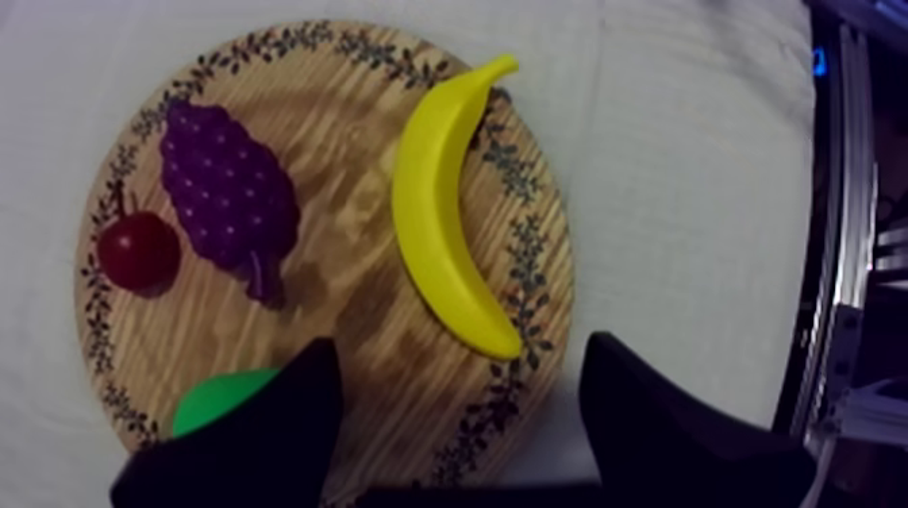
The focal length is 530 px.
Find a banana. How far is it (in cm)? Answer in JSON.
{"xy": [445, 203], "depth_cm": 26.8}
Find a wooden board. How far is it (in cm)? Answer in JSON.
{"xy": [365, 366], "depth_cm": 29.3}
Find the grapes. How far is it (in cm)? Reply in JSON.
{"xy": [223, 189], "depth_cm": 25.6}
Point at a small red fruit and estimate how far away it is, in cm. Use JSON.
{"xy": [134, 253], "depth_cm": 26.9}
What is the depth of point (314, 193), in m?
0.310
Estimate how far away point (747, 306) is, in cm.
28.3
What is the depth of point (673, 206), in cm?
29.4
